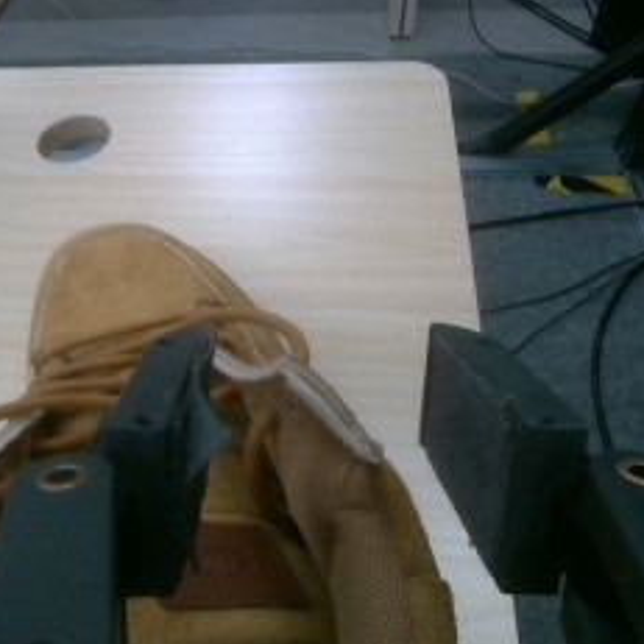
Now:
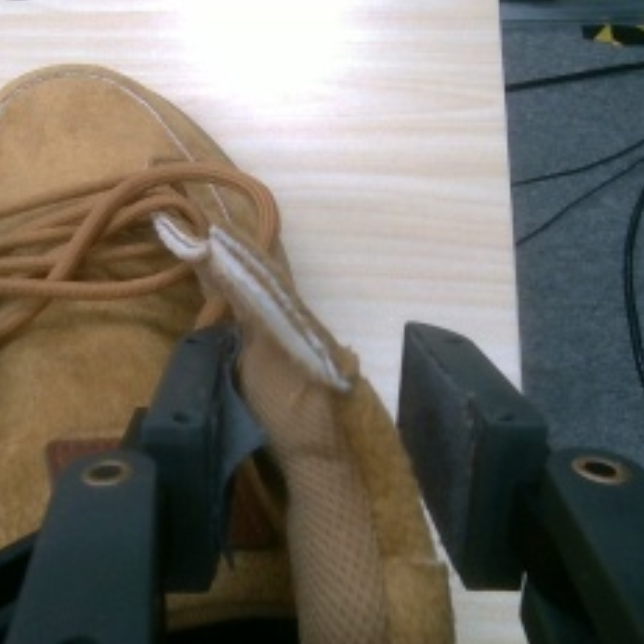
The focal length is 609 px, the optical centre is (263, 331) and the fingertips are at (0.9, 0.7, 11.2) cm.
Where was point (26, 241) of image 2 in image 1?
[100, 365]
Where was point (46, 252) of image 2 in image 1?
[114, 374]
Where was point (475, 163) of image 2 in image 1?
[450, 301]
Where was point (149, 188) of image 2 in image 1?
[199, 325]
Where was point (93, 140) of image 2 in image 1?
[145, 285]
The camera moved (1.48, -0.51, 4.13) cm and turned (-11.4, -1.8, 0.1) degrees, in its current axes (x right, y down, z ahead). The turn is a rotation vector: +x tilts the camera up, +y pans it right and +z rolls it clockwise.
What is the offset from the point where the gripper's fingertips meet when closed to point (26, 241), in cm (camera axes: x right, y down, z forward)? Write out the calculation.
Match in image 1: (100, 365)
Lens distortion: small
Corrected for the turn = (100, 365) rotated by (11.4, 1.8, -0.1) degrees = (119, 244)
Disparity in x = 119 - 26 = 93 px
Pixels from centre = 119 - 263 = -144 px
Depth = (focal length * move right - pixels from centre * move ahead) / disparity = (609 * 1.48 - (-144) * 4.13) / 93 = (901.32 - (-594.72)) / 93 = 1496.04 / 93 = 16.1 cm
Right of the camera = (x - centre x) * depth / focal length = (26 - 263) * 16.1 / 609 = -6.3 cm
Down from the camera = (y - centre y) * depth / focal length = (241 - 331) * 16.1 / 609 = -2.4 cm
From the fingertips = (right, down, depth) - fingertips = (-6.3, -2.4, 16.1) - (0.9, 0.7, 11.2) = (-7.2, -3.1, 4.9) cm
Between the fingers? no
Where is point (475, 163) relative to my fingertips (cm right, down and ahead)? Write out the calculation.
Match in image 1: (450, 301)
Lens distortion: small, but there's too little parallax to triangulate reliably
Depth ~ 25.2 cm
Right of the camera = (x - centre x) * depth / focal length = (475 - 263) * 25.2 / 609 = 8.8 cm
Down from the camera = (y - centre y) * depth / focal length = (163 - 331) * 25.2 / 609 = -7.0 cm
From the fingertips = (right, down, depth) - fingertips = (8.8, -7.0, 25.2) - (0.9, 0.7, 11.2) = (7.9, -7.7, 14.0) cm
Between the fingers? no
